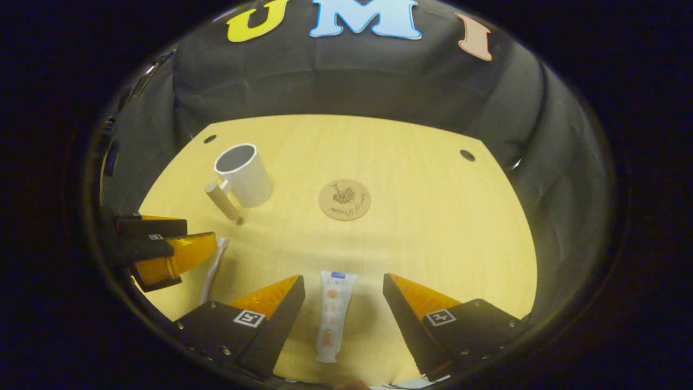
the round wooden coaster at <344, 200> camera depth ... 30cm.
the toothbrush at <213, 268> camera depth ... 19cm.
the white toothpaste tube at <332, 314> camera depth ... 16cm.
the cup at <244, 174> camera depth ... 21cm.
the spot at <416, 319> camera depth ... 7cm.
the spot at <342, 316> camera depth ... 16cm.
